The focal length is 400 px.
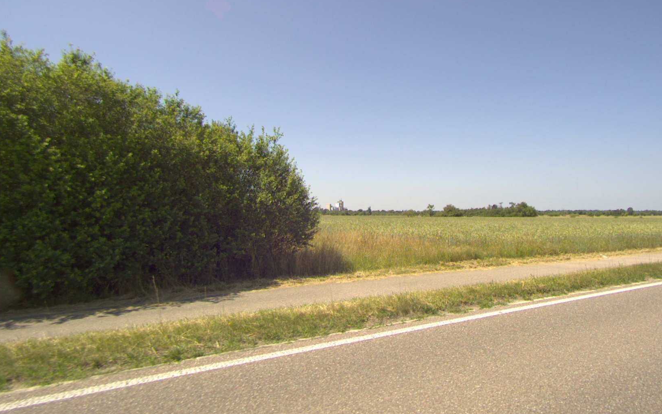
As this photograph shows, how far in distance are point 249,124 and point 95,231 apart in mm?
5596

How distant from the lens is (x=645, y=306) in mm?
5933

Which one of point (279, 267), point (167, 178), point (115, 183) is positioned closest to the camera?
point (115, 183)

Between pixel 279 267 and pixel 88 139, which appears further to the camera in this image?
pixel 279 267

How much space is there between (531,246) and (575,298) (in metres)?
12.7

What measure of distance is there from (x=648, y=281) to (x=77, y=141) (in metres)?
12.4

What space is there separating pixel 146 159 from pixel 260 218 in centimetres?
353

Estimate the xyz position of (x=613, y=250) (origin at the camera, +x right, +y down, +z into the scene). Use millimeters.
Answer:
(13580, 1988, 19292)

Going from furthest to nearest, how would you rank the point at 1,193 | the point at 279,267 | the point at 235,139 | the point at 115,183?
the point at 235,139 → the point at 279,267 → the point at 115,183 → the point at 1,193

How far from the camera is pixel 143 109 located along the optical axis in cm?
960

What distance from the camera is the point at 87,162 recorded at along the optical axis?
8.42 m

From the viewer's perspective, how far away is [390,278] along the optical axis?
439 inches

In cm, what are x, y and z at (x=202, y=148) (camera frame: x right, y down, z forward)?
(-350, -153, 1081)

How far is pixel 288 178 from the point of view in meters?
12.1

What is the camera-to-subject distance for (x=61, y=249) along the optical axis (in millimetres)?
8411

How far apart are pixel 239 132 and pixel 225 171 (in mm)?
3333

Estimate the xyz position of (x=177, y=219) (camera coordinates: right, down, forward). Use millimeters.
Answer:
(-3866, 295, 9997)

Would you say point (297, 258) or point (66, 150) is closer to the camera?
point (66, 150)

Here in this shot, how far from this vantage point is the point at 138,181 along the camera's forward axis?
355 inches

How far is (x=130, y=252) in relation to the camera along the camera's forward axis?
9.20m

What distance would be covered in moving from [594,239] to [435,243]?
10590 millimetres

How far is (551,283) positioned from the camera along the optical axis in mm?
7477
